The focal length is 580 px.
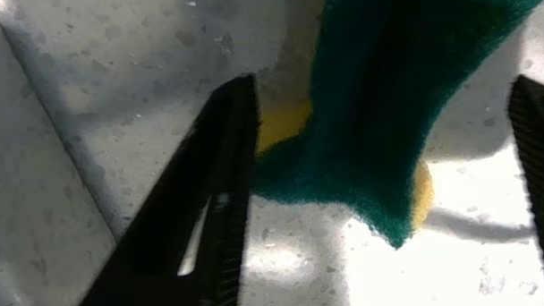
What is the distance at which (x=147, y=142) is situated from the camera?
6.18 inches

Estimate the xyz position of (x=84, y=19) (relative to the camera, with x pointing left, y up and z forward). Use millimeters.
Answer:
(44, 32, 140)

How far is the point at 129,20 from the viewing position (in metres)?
0.140

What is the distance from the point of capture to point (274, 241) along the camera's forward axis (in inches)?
6.94

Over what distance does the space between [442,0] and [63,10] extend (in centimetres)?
8.7

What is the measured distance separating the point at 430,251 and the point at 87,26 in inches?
4.52

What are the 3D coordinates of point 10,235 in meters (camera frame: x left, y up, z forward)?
(0.059, -0.019, 0.140)

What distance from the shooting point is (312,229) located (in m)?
0.173

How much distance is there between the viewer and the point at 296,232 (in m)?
0.174

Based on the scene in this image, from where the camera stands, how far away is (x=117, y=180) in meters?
0.163

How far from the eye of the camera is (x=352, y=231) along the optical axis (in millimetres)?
173

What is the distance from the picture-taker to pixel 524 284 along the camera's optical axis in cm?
18.0

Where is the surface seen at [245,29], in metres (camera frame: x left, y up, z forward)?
(0.006, 0.030, 0.142)

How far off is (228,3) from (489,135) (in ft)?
0.252

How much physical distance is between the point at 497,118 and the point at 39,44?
117 mm

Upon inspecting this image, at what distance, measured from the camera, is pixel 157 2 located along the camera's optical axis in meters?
0.138
